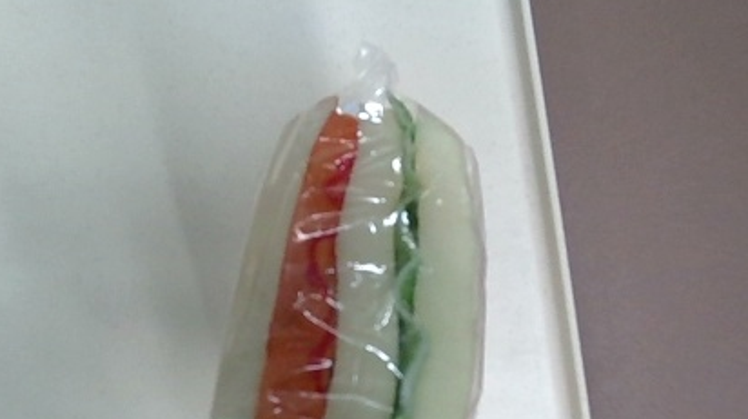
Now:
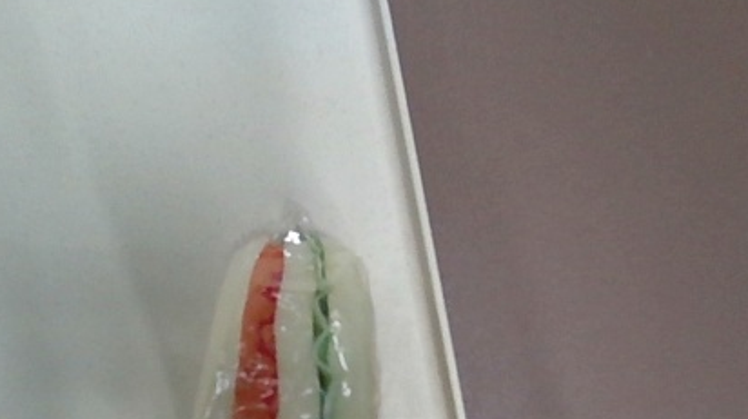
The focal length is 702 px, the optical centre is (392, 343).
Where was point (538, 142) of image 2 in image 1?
[657, 74]
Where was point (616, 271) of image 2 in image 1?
[728, 204]
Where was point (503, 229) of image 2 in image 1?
[619, 161]
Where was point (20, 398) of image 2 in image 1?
[164, 314]
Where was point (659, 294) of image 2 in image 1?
out of view
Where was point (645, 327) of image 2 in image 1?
out of view
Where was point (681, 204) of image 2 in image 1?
out of view
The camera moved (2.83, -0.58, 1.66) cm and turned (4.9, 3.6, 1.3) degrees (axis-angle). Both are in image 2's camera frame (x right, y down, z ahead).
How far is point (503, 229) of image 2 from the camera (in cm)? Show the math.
In image 1: (619, 161)
Lens distortion: small
Corrected for the turn = (619, 161) rotated by (-4.9, -3.6, -1.3) degrees = (564, 222)
Parallax in x = 564 - 503 = 61 px
Pixels from centre = 564 - 392 = 172 px
Depth = (focal length * move right - pixels from centre * move ahead) / parallax = (702 * 2.83 - 172 * 1.66) / 61 = (1986.66 - 285.52) / 61 = 1701.14 / 61 = 27.9 cm
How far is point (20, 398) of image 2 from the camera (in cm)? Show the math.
In image 1: (164, 314)
Lens distortion: small
Corrected for the turn = (164, 314) rotated by (-4.9, -3.6, -1.3) degrees = (114, 380)
Parallax in x = 114 - 20 = 94 px
Pixels from centre = 114 - 392 = -278 px
Depth = (focal length * move right - pixels from centre * move ahead) / parallax = (702 * 2.83 - (-278) * 1.66) / 94 = (1986.66 - (-461.48)) / 94 = 2448.14 / 94 = 26.0 cm
